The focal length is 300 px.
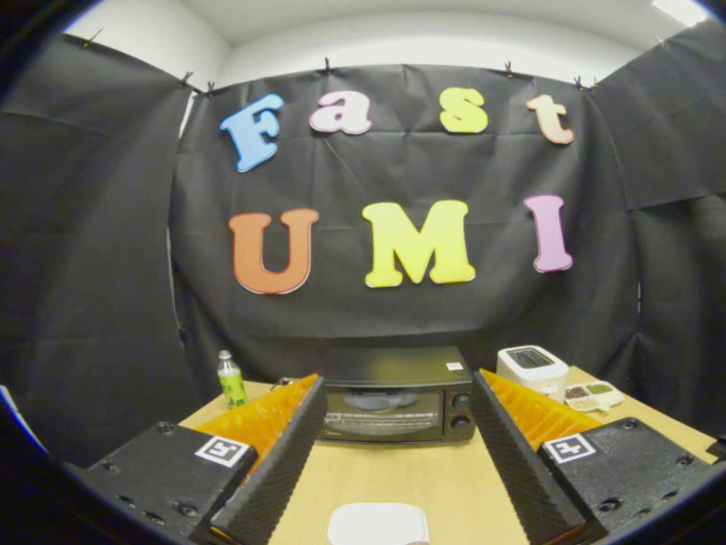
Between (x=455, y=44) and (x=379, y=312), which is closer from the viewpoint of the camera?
(x=379, y=312)

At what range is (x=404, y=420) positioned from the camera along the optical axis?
0.48 meters

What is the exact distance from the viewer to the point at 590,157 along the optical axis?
0.89 meters

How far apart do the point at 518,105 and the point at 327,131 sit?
2.785 feet

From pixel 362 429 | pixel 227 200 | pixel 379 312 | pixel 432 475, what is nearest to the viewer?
pixel 432 475

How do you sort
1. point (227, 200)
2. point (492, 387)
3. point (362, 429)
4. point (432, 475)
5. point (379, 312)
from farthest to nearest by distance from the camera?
1. point (227, 200)
2. point (379, 312)
3. point (362, 429)
4. point (432, 475)
5. point (492, 387)

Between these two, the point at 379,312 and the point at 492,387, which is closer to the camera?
the point at 492,387

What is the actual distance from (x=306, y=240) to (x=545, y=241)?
0.81 meters

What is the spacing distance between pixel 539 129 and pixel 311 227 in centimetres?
104.4

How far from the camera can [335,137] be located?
102.3cm

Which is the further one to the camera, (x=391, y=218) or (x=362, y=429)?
(x=391, y=218)

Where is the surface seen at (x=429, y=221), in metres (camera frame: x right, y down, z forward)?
(0.220, -0.198, 0.965)

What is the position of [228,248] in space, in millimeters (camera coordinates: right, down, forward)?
(-483, -95, 987)

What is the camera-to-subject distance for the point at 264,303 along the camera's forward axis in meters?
0.93

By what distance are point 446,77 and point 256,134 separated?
87.4 cm

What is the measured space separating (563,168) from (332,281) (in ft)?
3.32

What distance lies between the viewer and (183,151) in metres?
0.98

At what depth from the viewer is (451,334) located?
2.831 feet

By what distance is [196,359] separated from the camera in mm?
937

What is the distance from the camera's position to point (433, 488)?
36.4 cm

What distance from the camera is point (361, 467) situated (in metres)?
0.45

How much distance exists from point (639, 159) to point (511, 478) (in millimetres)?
1402

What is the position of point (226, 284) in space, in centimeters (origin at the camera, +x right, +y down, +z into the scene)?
(-47.0, 5.0, 94.9)
